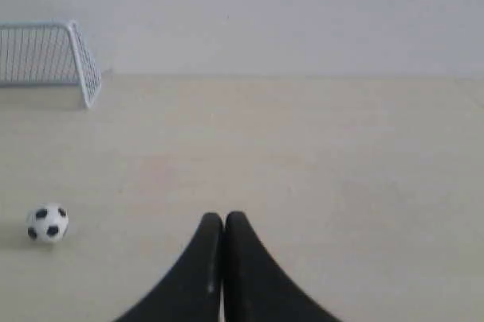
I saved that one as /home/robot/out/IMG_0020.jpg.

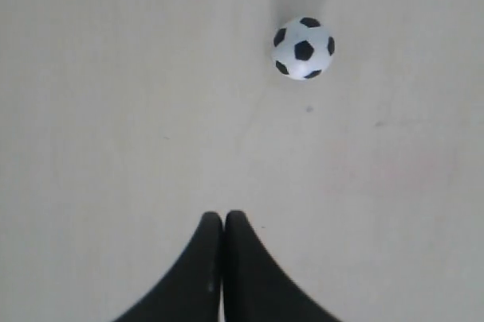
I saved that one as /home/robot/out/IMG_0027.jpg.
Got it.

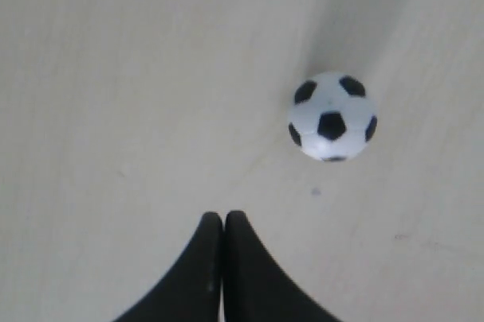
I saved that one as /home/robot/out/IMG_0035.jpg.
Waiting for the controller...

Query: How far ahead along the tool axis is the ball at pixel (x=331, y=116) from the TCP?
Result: 1.3in
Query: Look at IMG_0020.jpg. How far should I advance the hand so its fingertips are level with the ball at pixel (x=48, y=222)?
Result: 7.6in
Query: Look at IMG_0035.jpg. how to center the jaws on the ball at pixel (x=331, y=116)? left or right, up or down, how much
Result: right: 1.5in, up: 1.2in
